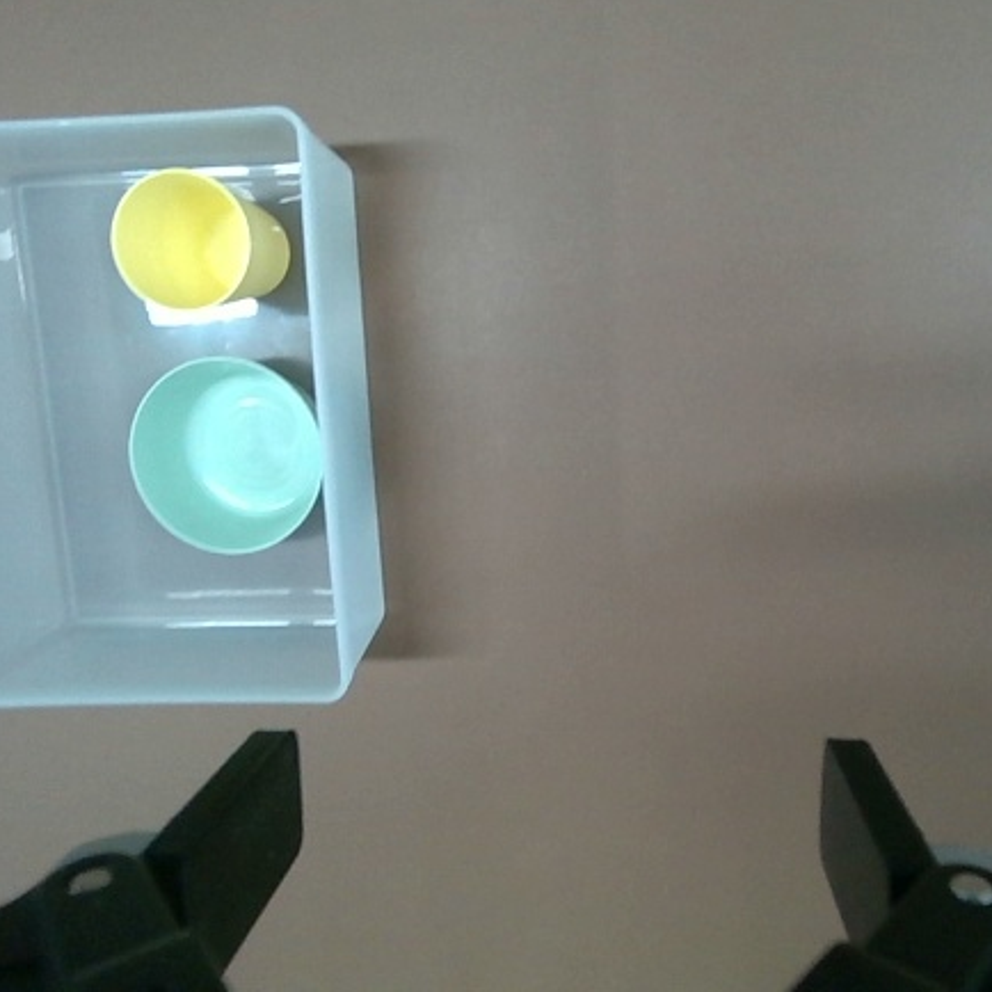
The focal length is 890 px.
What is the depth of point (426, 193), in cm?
55.1
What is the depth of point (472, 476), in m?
0.576
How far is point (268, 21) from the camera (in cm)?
53.8
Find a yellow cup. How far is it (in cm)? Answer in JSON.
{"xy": [193, 248], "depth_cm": 52.8}
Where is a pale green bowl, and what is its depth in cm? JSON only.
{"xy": [225, 433], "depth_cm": 57.6}
